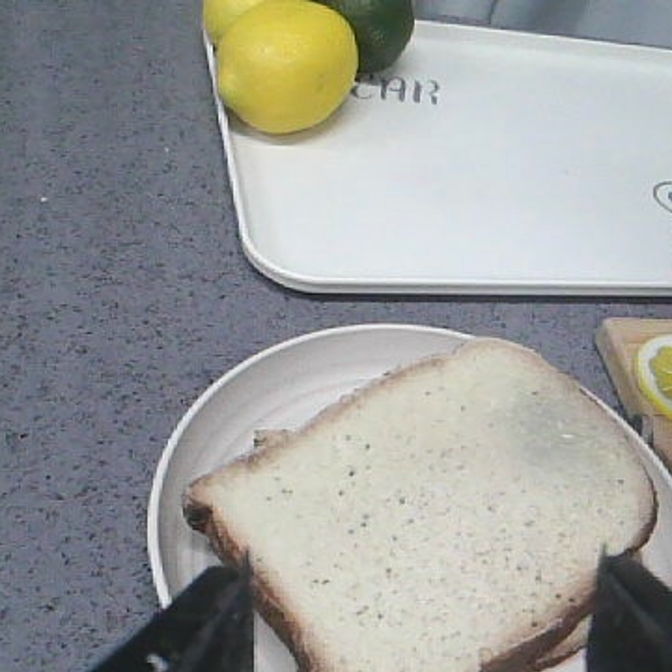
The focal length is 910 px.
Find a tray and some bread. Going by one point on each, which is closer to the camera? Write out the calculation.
Tray: at (514, 163), depth ~ 54.8 cm
Bread: at (422, 532), depth ~ 29.3 cm
Compare the depths: 29.3 < 54.8
Answer: bread
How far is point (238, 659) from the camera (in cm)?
10.4
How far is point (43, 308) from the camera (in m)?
0.384
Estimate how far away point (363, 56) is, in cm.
54.5
